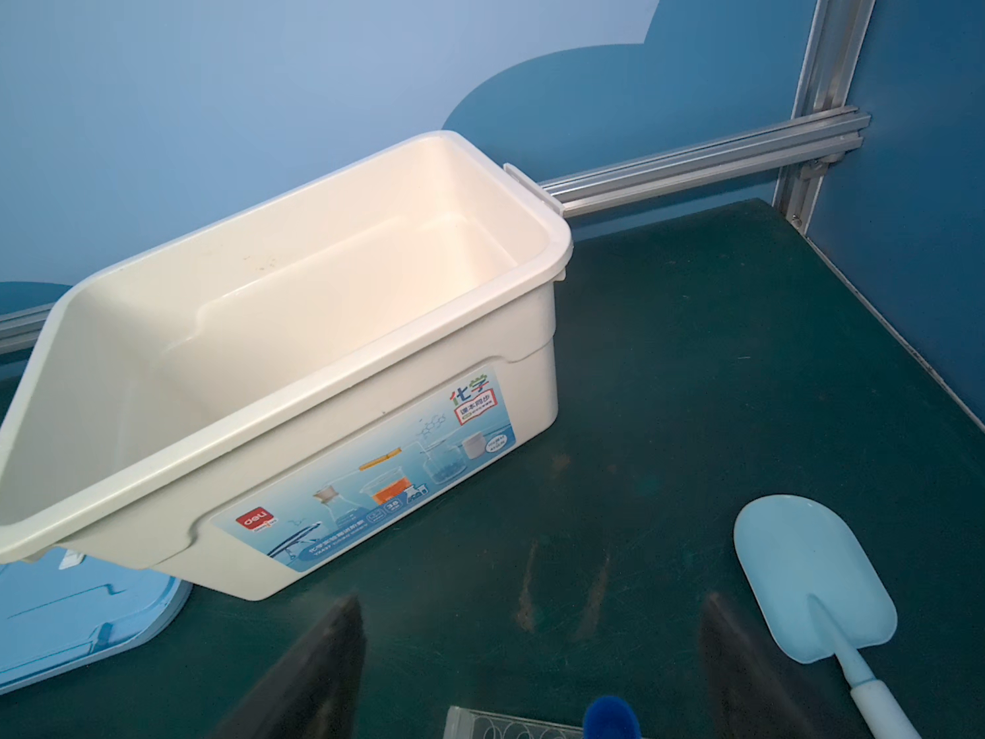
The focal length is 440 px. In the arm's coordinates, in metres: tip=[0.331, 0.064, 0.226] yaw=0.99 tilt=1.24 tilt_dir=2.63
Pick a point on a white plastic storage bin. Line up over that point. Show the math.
White plastic storage bin: at (251, 430)
Where the gripper would land: (591, 737)
Error right in the image ≈ -0.138 m
Error up in the image ≈ 0.095 m
Image right, in the arm's axes = (cos(yaw), sin(yaw)) = (cos(0.99), sin(0.99)) = (0.549, 0.836)
Image up, in the arm's axes = (-sin(yaw), cos(yaw)) = (-0.836, 0.549)
Move = error right * image right + error up * image up = -0.138 * (0.549, 0.836) + 0.095 * (-0.836, 0.549) = (-0.155, -0.063) m
Target = tip + move = (0.331, 0.064) + (-0.155, -0.063) = (0.176, 0.001) m
Length of the move = sqrt((-0.155)^2 + (-0.063)^2) = 0.167 m
Lined up already (within 0.02 m)? 0.167 >= 0.02, so no
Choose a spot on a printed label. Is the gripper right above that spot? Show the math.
Printed label: at (353, 490)
Where the gripper would land: (591, 737)
Error right in the image ≈ -0.138 m
Error up in the image ≈ 0.115 m
Image right, in the arm's axes = (cos(yaw), sin(yaw)) = (cos(0.99), sin(0.99)) = (0.549, 0.836)
Image up, in the arm's axes = (-sin(yaw), cos(yaw)) = (-0.836, 0.549)
Move = error right * image right + error up * image up = -0.138 * (0.549, 0.836) + 0.115 * (-0.836, 0.549) = (-0.172, -0.052) m
Target = tip + move = (0.331, 0.064) + (-0.172, -0.052) = (0.159, 0.012) m
Length of the move = sqrt((-0.172)^2 + (-0.052)^2) = 0.180 m
Lined up (within 0.02 m)? 0.180 >= 0.02, so no
